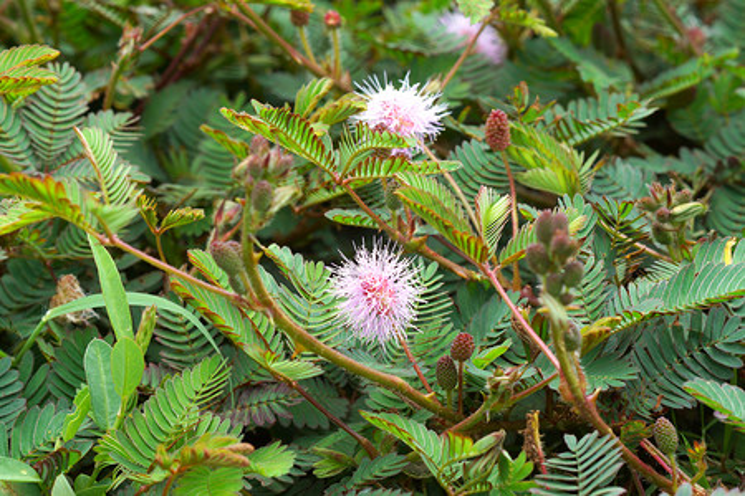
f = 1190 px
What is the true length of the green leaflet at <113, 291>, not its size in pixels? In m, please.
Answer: 0.023 m.
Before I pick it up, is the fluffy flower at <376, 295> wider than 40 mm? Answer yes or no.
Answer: No.
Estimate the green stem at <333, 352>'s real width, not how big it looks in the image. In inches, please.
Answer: 0.1 in.
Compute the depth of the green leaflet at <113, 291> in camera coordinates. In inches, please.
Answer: 9.6 in.
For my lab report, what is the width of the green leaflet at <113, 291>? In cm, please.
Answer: 0.4 cm.
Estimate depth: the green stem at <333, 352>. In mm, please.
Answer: 225 mm.
